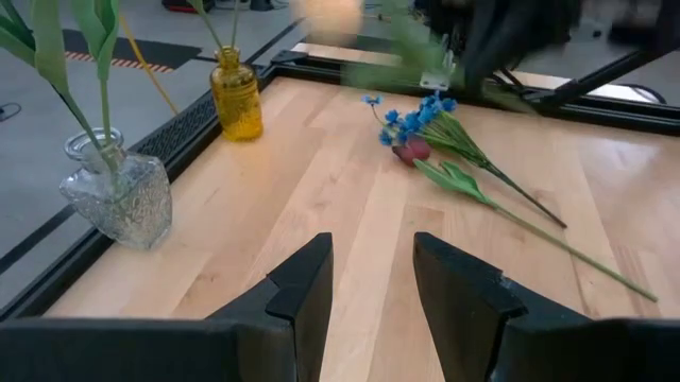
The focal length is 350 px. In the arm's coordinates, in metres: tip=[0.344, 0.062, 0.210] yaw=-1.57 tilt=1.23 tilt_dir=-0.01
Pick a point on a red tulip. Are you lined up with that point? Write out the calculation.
Red tulip: pixel (413, 151)
Where the gripper would land if it went straight down: below the picture
Gap right in the picture: about 0.093 m
Gap up in the picture: about 0.334 m
Picture right, in the arm's axes = (cos(yaw), sin(yaw)) = (cos(-1.57), sin(-1.57)) = (0.001, -1.000)
Picture up, in the arm's axes = (-sin(yaw), cos(yaw)) = (1.000, 0.001)
Move = gap right * picture right + gap up * picture up = 0.093 * (0.001, -1.000) + 0.334 * (1.000, 0.001) = (0.334, -0.093) m
Target = tip + move = (0.344, 0.062) + (0.334, -0.093) = (0.678, -0.031) m
Distance to move = sqrt(0.334^2 + (-0.093)^2) = 0.347 m
Lined up (within 0.02 m)? 0.347 >= 0.02, so no
